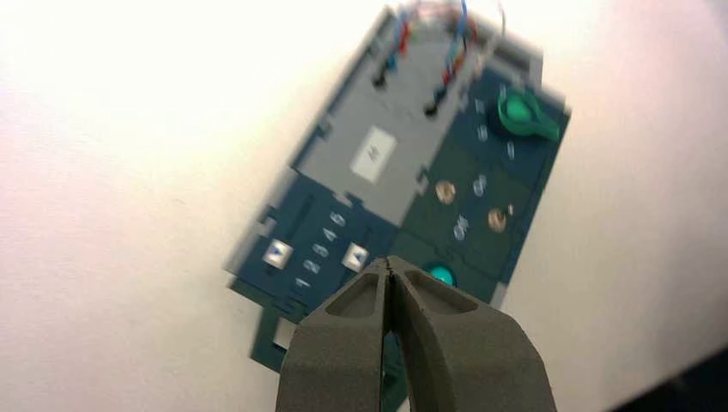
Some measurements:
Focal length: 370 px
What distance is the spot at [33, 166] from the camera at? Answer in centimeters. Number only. 35.7
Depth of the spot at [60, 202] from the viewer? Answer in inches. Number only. 14.0
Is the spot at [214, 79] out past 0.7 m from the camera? no
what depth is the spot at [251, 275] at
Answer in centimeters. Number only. 29.2
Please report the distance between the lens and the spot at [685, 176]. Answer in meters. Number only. 0.486
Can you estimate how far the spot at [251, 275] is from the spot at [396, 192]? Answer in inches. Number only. 5.5
